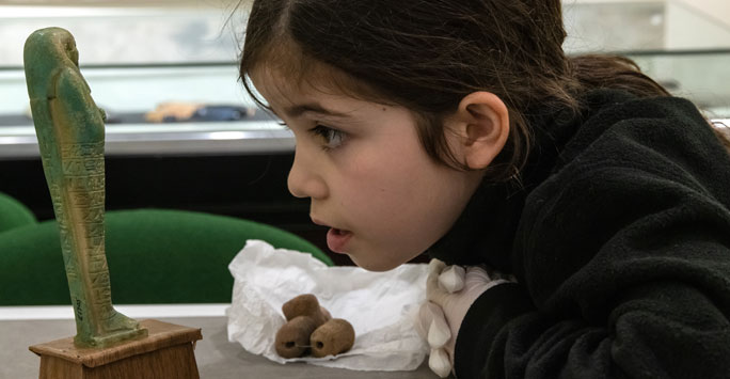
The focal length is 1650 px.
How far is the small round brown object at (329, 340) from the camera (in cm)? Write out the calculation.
Edge pixels: (309, 338), (355, 338)
Actual size ≈ 3.1 cm
Size in pixels = 355 - 309 = 46 px
Distance = focal length × actual size / size in pixels = 1650 × 3.1 / 46 = 111.2 cm
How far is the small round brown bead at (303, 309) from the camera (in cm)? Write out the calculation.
Edge pixels: (281, 307), (329, 314)
Actual size ≈ 3.4 cm
Size in pixels = √((329 - 281)² + (314 - 307)²) = 49 px
Distance = focal length × actual size / size in pixels = 1650 × 3.4 / 49 = 114.5 cm
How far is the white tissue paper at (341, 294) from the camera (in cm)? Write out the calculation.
Edge pixels: (227, 325), (426, 343)
Actual size ≈ 14.8 cm
Size in pixels = √((426 - 227)² + (343 - 325)²) = 200 px
Distance = focal length × actual size / size in pixels = 1650 × 14.8 / 200 = 122.1 cm
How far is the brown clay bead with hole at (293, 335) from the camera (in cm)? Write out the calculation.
Edge pixels: (277, 354), (315, 321)
Actual size ≈ 3.5 cm
Size in pixels = √((315 - 277)² + (354 - 321)²) = 50 px
Distance = focal length × actual size / size in pixels = 1650 × 3.5 / 50 = 115.5 cm
